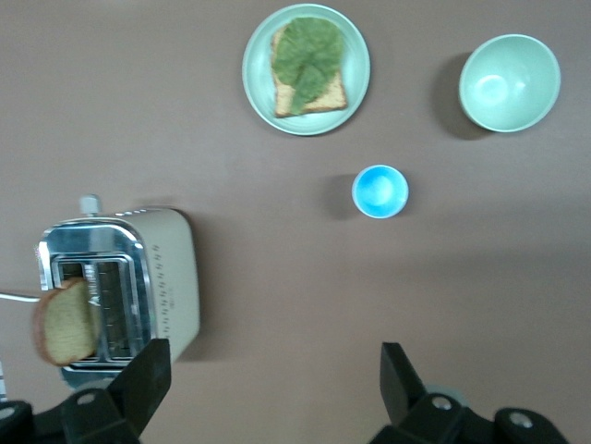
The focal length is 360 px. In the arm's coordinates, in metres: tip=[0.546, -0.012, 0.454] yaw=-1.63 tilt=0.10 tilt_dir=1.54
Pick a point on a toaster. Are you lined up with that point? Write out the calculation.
Toaster: pixel (134, 256)
Going straight down, the gripper lands at: (318, 237)
Offset right in the picture: about -0.234 m
Offset up in the picture: about -0.003 m
Picture right, in the arm's axes = (cos(yaw), sin(yaw)) = (cos(-1.63), sin(-1.63)) = (-0.059, -0.998)
Picture up, in the arm's axes = (-sin(yaw), cos(yaw)) = (0.998, -0.059)
Move = offset right * picture right + offset up * picture up = -0.234 * (-0.059, -0.998) + (-0.003) * (0.998, -0.059) = (0.011, 0.234) m
Target = tip + move = (0.546, -0.012) + (0.011, 0.234) = (0.557, 0.222) m
Length of the move = sqrt(0.011^2 + 0.234^2) = 0.234 m
Lined up (within 0.02 m)? 0.234 >= 0.02, so no
